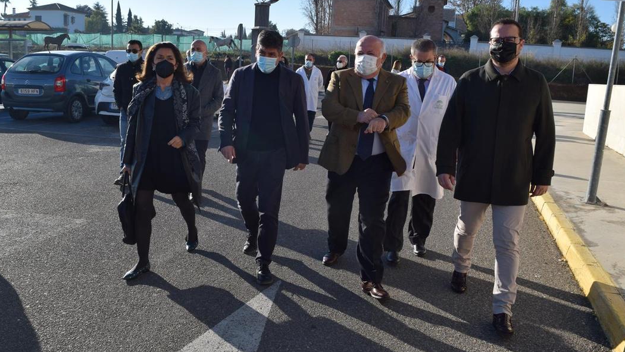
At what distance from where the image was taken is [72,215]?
6.05 metres

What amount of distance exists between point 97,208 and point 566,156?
8.78m

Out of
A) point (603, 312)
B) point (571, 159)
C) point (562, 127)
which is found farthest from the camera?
point (562, 127)

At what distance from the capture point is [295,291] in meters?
4.27

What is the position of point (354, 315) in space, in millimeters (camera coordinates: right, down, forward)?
(285, 952, 3894)

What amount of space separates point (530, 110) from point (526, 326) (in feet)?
4.73

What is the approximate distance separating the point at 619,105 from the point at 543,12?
171 feet

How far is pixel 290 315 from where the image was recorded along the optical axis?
3855mm

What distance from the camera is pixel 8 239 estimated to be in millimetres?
5209

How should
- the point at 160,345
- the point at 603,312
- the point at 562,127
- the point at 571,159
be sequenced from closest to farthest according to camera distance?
the point at 160,345, the point at 603,312, the point at 571,159, the point at 562,127

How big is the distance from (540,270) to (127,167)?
142 inches

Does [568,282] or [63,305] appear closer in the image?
[63,305]

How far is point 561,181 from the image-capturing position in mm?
8582

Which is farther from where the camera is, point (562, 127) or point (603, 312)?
point (562, 127)

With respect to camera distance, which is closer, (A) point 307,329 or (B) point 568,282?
(A) point 307,329

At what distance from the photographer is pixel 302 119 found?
4.54 metres

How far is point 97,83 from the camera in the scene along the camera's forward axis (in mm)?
13885

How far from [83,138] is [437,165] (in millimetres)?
9231

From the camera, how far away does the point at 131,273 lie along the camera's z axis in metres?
4.37

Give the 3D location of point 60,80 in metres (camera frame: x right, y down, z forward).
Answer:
(-5.79, -2.20, 12.91)

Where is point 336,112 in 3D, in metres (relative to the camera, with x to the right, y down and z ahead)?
(0.17, -0.47, 4.17)

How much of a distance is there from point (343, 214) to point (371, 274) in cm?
61

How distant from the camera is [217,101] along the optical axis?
249 inches
